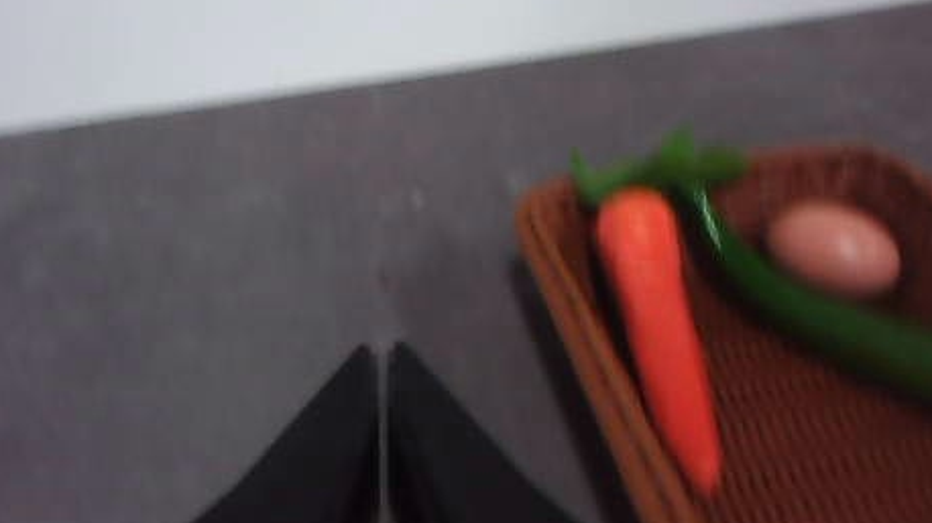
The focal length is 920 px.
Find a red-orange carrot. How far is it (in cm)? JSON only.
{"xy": [664, 318], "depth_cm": 39.4}
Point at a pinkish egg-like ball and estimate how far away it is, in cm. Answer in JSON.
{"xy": [835, 249], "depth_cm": 42.9}
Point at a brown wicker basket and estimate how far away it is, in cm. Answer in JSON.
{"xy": [644, 475], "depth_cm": 30.4}
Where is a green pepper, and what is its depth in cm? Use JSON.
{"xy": [857, 340], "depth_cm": 38.9}
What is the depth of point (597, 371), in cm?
34.9
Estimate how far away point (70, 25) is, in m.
0.723
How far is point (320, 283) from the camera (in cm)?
52.9
